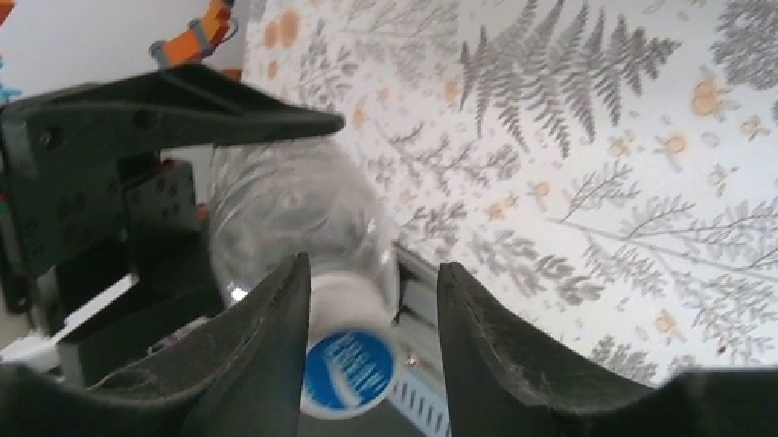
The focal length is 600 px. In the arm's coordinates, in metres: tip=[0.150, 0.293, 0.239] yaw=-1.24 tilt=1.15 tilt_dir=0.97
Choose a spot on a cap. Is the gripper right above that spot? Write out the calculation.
Cap: pixel (352, 372)
Going straight down, the gripper lands at: (758, 223)
Gap right in the picture ≈ -0.004 m
Gap up in the picture ≈ -0.026 m
Picture right, in the arm's axes = (cos(yaw), sin(yaw)) = (cos(-1.24), sin(-1.24)) = (0.325, -0.946)
Picture up, in the arm's axes = (-sin(yaw), cos(yaw)) = (0.946, 0.325)
Move = gap right × picture right + gap up × picture up = -0.004 × (0.325, -0.946) + (-0.026) × (0.946, 0.325) = (-0.026, -0.005) m
Target = tip + move = (0.150, 0.293) + (-0.026, -0.005) = (0.124, 0.288) m
Distance to move = √((-0.026)² + (-0.005)²) = 0.026 m
Lined up (within 0.02 m)? 0.026 ≥ 0.02, so no
